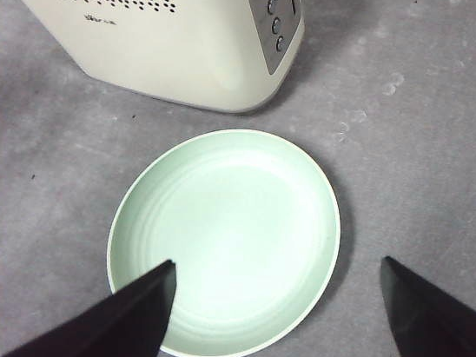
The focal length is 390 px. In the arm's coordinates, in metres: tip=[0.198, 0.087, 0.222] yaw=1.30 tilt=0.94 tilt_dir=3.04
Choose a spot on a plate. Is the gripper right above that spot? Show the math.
Plate: at (223, 240)
Spot straight below the gripper: (336, 356)
Offset right in the image ≈ -0.092 m
Offset up in the image ≈ 0.094 m
Image right, in the arm's axes = (cos(yaw), sin(yaw)) = (cos(1.30), sin(1.30)) = (0.267, 0.964)
Image up, in the arm's axes = (-sin(yaw), cos(yaw)) = (-0.964, 0.267)
Move = offset right · image right + offset up · image up = -0.092 · (0.267, 0.964) + 0.094 · (-0.964, 0.267) = (-0.115, -0.064) m
New position = tip + move = (0.198, 0.087) + (-0.115, -0.064) = (0.083, 0.023) m
Length of the move = √((-0.115)² + (-0.064)²) = 0.132 m
Lined up (within 0.02 m)? 0.132 ≥ 0.02, so no
